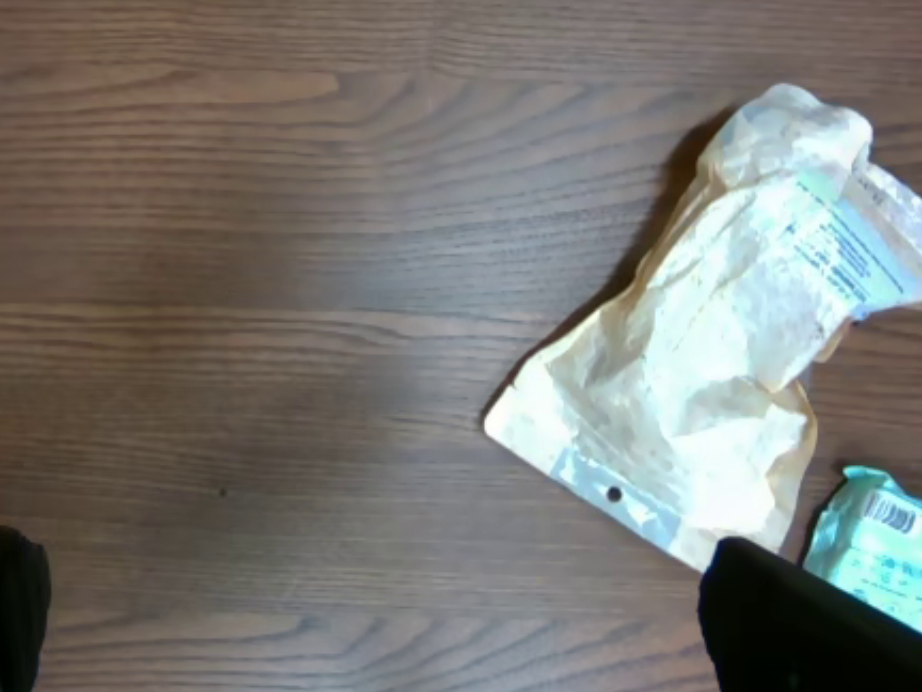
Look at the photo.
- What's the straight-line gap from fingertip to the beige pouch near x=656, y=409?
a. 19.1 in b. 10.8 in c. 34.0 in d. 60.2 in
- b
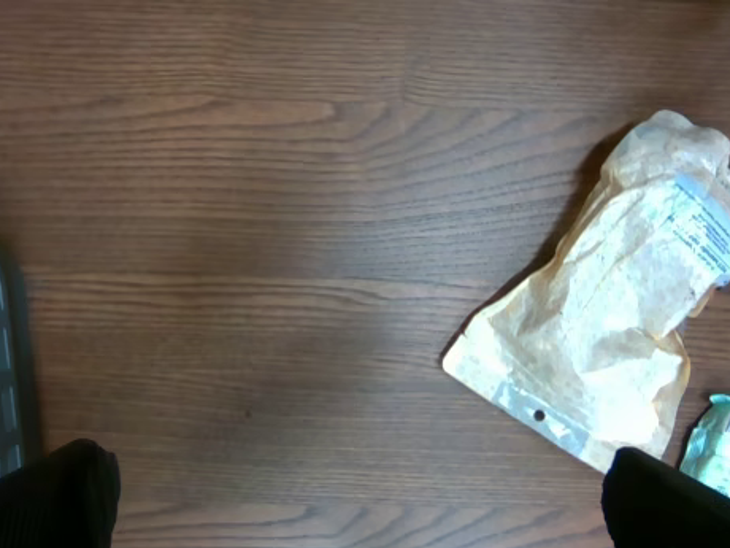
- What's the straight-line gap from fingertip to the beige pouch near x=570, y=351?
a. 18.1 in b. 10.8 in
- b
